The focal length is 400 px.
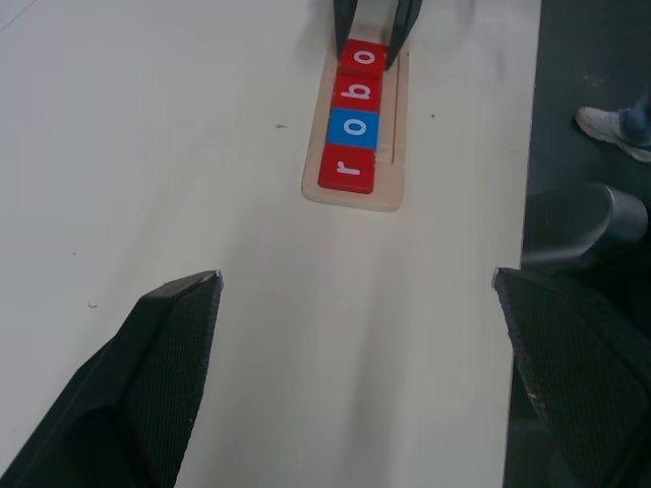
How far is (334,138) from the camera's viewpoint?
23.8cm

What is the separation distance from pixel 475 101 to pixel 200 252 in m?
0.214

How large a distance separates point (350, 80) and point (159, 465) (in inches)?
9.69

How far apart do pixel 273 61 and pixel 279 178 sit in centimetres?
10.1

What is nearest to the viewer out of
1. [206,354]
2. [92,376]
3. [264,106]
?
[92,376]

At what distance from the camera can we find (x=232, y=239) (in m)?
0.217

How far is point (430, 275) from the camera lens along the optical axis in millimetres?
219

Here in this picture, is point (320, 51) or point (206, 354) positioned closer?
point (206, 354)

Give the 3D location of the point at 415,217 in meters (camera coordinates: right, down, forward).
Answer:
(0.052, -0.016, 0.234)

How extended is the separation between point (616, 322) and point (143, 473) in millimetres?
83

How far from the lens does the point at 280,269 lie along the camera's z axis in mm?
212

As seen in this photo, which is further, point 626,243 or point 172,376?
point 626,243

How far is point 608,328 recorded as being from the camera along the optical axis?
0.220ft

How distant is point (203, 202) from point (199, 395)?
0.518 feet

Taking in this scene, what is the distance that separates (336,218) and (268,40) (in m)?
0.157

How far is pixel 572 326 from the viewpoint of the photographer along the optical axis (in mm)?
72

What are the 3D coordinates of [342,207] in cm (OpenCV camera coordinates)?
(0.9, -2.2, 23.2)

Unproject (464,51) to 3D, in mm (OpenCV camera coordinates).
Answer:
(104, -148, 302)

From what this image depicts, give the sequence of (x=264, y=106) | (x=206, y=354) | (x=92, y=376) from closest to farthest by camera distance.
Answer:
(x=92, y=376)
(x=206, y=354)
(x=264, y=106)

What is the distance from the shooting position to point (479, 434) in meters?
0.186

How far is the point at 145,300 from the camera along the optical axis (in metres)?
0.076

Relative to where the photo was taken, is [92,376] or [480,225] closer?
[92,376]

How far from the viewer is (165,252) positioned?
0.688 ft
